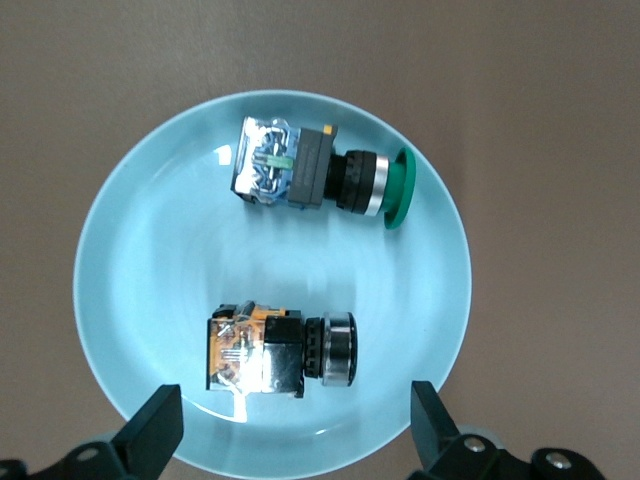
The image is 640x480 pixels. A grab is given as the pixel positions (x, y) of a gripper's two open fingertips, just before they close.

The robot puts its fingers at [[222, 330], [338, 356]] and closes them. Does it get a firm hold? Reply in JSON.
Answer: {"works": false, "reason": "too_narrow"}

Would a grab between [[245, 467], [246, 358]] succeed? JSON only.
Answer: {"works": false, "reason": "finger_hits_object"}

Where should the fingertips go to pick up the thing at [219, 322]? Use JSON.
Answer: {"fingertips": [[275, 401], [287, 284]]}

